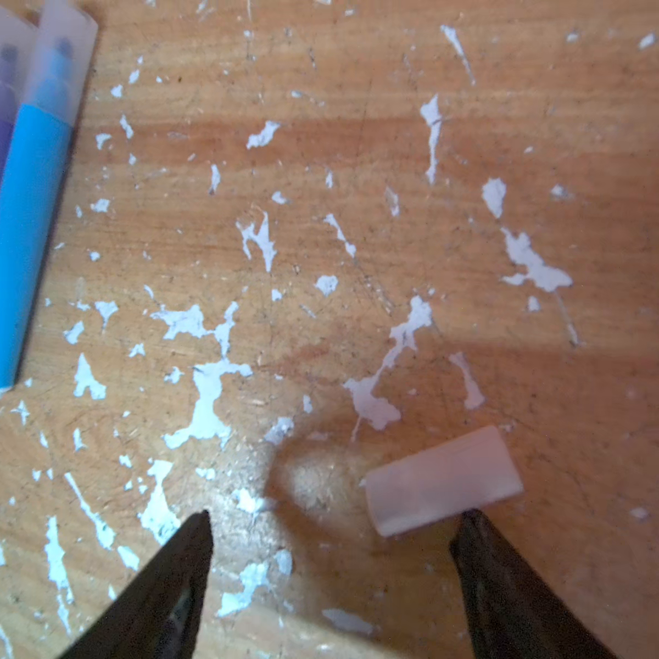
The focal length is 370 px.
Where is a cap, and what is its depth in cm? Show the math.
Pixel: (463, 474)
Opposite edges: (368, 507), (510, 457)
Size in pixels = √((510 - 368)² + (507 - 457)²) = 151 px
Real size ≈ 4.1 cm
Depth = focal length × real size / size in pixels = 370 × 4.1 / 151 = 10.0 cm
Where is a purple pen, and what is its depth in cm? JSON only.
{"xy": [5, 46], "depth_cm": 13.7}
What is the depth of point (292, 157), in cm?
11.6
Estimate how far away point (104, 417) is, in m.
0.13
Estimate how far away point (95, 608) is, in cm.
12.7
